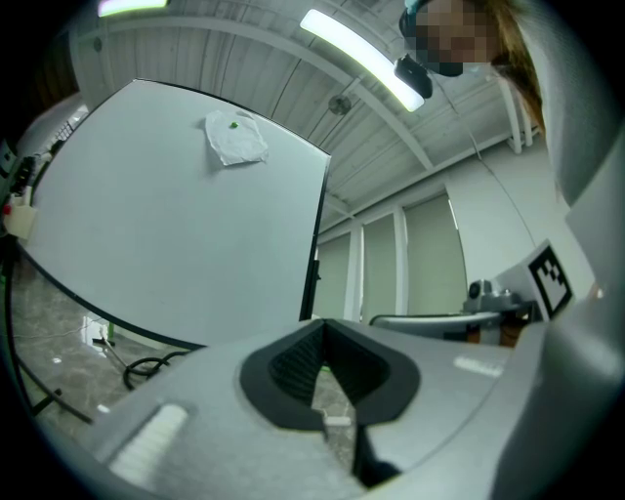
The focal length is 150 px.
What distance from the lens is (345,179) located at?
2142 millimetres

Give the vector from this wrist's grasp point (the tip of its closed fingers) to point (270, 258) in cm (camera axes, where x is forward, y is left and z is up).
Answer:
(30.0, 14.0, 2.4)

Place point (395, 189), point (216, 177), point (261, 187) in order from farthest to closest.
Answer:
point (395, 189) → point (261, 187) → point (216, 177)

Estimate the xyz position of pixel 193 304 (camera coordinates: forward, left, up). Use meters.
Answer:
(0.274, 0.289, -0.132)

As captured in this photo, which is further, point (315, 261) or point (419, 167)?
point (419, 167)

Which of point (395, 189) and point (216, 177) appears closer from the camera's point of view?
point (216, 177)

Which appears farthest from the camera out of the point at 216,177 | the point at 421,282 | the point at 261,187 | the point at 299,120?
the point at 421,282

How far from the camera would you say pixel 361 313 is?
84.99 inches

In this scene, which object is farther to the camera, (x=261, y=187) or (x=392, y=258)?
(x=392, y=258)

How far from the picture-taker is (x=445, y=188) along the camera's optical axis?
149.0cm

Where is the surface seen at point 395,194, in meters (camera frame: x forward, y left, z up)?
(2.080, -1.219, 0.835)

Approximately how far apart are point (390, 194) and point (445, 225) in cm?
92.4

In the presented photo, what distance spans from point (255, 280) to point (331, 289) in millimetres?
2596

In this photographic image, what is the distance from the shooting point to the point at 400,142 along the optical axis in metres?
1.374

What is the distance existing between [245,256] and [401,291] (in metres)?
1.849

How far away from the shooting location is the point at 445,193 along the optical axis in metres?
1.538

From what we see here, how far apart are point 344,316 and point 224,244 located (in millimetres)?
2379

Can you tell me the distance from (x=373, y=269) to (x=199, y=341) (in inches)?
90.08

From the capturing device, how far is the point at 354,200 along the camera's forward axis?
2618mm

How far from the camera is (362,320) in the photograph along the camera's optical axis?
6.940 ft

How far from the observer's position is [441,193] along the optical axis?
1.584m

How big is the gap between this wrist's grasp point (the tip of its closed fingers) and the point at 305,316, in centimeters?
36.2

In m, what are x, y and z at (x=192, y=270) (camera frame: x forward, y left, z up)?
(0.288, 0.296, -0.055)

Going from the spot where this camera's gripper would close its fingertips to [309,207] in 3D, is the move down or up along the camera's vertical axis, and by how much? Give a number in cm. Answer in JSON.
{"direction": "up", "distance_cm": 20.1}

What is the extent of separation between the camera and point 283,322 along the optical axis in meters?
0.389

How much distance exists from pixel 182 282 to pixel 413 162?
2.395 metres

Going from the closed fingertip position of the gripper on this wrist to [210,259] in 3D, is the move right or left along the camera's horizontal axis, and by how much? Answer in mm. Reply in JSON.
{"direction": "left", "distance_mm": 272}
